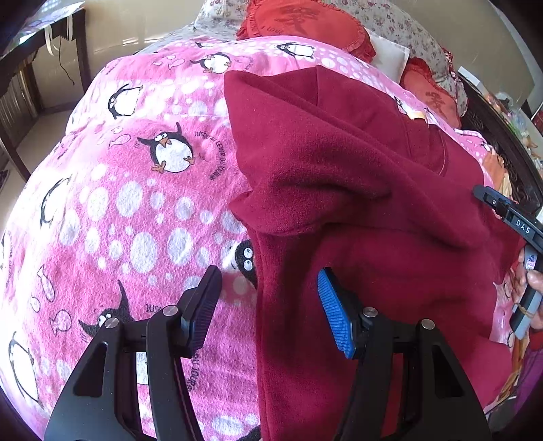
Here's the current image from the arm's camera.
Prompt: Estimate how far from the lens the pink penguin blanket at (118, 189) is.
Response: ~11.3 centimetres

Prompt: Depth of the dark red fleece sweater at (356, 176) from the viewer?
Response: ~11.1 centimetres

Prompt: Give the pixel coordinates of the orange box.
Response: I don't see the orange box anywhere in the frame.

